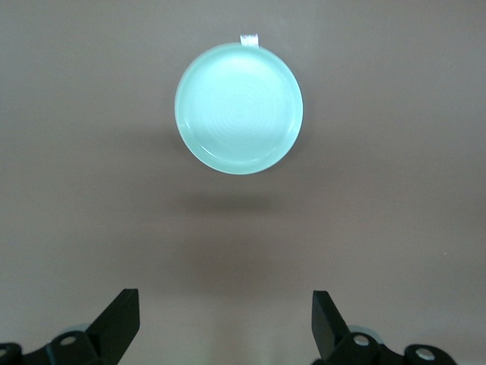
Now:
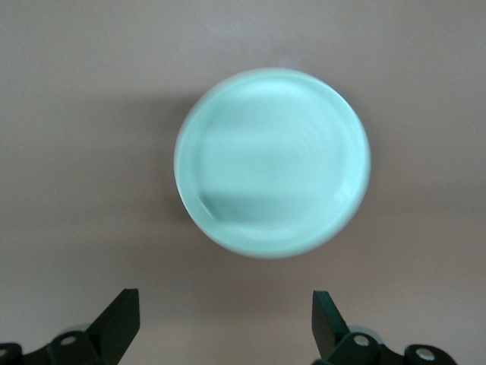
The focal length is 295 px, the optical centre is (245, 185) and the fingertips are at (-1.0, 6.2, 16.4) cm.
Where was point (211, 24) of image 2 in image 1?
[201, 14]
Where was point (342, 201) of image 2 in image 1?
[291, 136]
